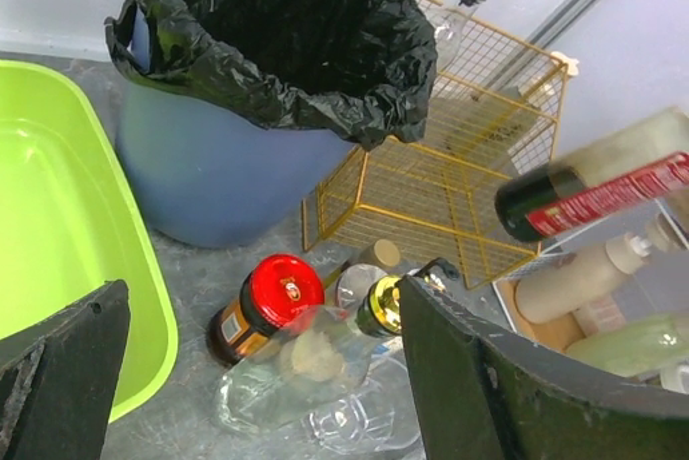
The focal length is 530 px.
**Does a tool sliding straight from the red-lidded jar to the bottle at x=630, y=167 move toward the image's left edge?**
no

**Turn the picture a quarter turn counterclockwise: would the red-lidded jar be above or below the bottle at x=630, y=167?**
below

